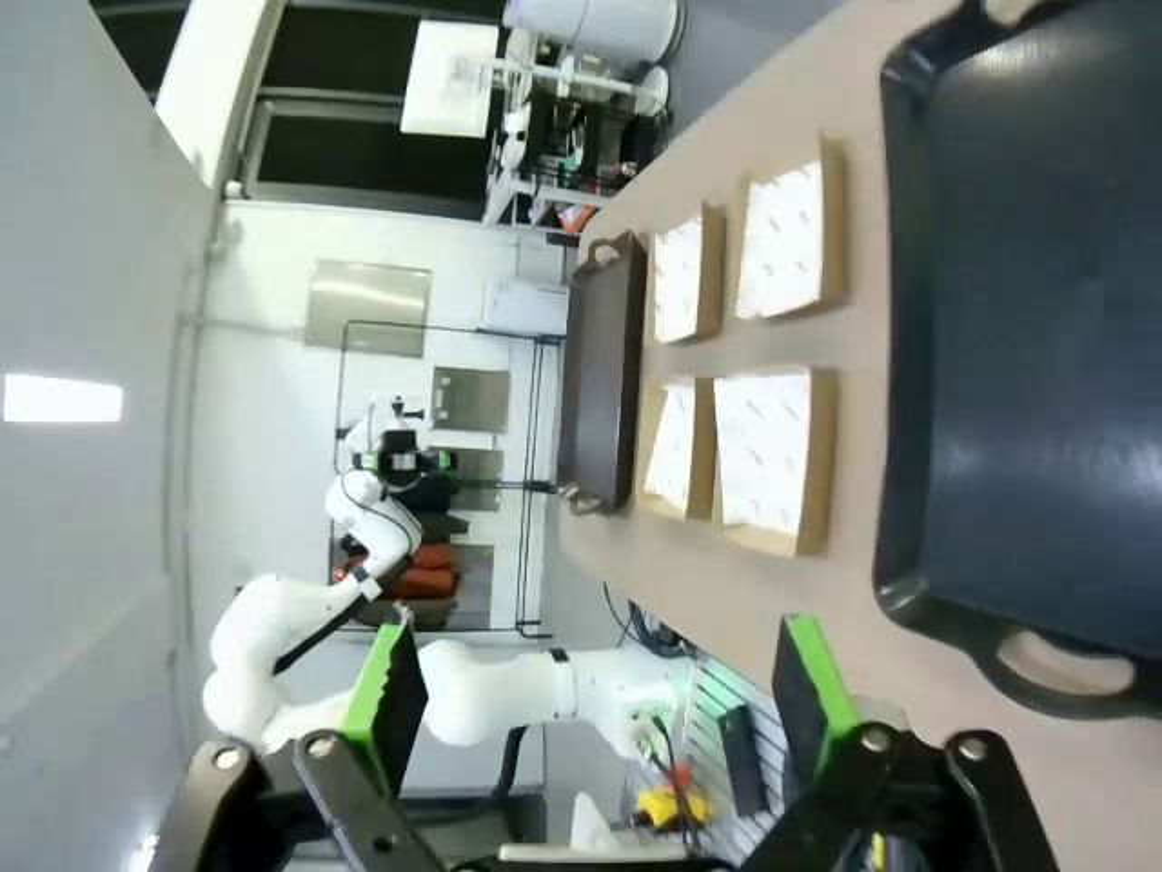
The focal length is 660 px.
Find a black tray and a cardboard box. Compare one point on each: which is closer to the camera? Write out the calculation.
Black tray: at (1023, 507), depth ≈ 29.8 cm
Cardboard box: at (696, 455), depth ≈ 64.0 cm
Compare the depths: 29.8 < 64.0
Closer: black tray
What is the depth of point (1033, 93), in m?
0.277
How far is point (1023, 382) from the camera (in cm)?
30.2
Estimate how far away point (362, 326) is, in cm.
419.7
